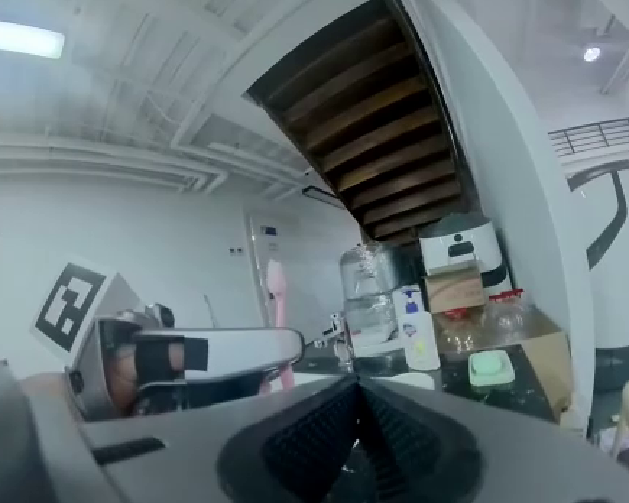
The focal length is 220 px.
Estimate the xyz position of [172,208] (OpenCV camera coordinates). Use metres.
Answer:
(-1.555, -0.476, 2.300)

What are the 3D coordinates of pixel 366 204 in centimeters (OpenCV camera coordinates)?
(55.9, -52.9, 235.8)

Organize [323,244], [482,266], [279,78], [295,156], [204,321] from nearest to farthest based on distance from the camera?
[482,266] → [279,78] → [204,321] → [295,156] → [323,244]

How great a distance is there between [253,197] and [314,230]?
4.020 ft

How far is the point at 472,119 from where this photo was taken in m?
1.082

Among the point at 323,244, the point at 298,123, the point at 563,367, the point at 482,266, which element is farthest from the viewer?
the point at 323,244

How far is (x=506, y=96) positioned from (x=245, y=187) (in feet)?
10.116

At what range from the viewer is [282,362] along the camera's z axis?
5.41 inches

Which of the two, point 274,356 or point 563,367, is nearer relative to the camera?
point 274,356

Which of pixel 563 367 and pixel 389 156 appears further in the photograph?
pixel 389 156

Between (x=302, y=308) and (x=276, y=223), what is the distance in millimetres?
1333

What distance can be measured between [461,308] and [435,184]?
1625mm

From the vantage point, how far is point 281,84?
156.9cm

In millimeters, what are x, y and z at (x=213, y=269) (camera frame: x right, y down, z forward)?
(-1147, 187, 2464)

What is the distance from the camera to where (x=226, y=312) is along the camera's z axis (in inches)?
94.59

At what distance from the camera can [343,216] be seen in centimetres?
444.8

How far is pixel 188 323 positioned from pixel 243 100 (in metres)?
2.047

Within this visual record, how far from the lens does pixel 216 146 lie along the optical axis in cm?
202.3

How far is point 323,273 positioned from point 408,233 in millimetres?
1757

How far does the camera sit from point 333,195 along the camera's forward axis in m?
3.421

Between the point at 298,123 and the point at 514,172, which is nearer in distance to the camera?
the point at 514,172

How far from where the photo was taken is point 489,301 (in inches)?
33.55

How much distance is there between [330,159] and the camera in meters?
2.060
